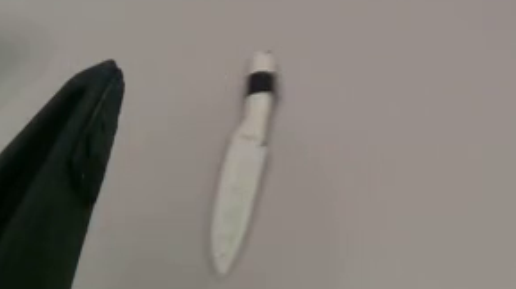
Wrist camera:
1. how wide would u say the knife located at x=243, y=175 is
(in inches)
approx. 1.2 in
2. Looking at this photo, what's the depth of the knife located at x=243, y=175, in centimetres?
approx. 40.7 cm
